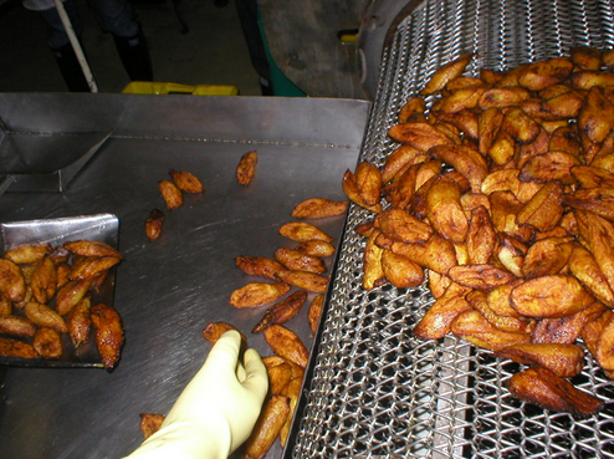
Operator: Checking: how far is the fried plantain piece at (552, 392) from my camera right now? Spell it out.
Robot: fifty-eight centimetres
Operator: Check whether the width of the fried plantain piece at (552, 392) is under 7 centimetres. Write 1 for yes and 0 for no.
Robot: 1
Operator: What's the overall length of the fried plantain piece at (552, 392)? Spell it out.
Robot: nine centimetres
